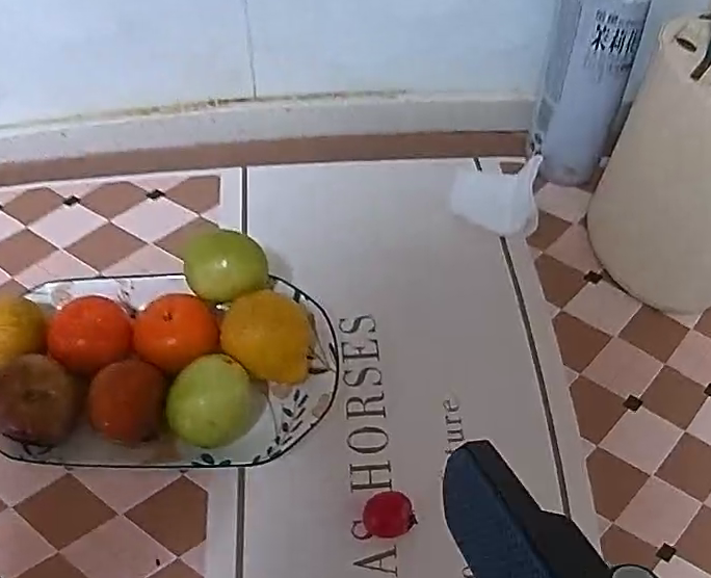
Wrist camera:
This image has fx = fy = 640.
How far is the spot at x=493, y=285 from me, looking through this camera in centimetres? 52.6 centimetres
Which is at a greater distance from the camera, the spot at x=598, y=292 or the spot at x=125, y=326? the spot at x=598, y=292
Give me the difference in range between the spot at x=675, y=425 and the spot at x=19, y=419, the first being farther. Measure in centimetres. 9.0 centimetres
Estimate depth: the spot at x=124, y=347. Measure in centimetres. 42.7 centimetres
The spot at x=398, y=413 is how far from the camera in centimetres? 45.5 centimetres
Quick check: how far is the spot at x=598, y=292 from the spot at x=19, y=419 in centimetres? 46.1 centimetres
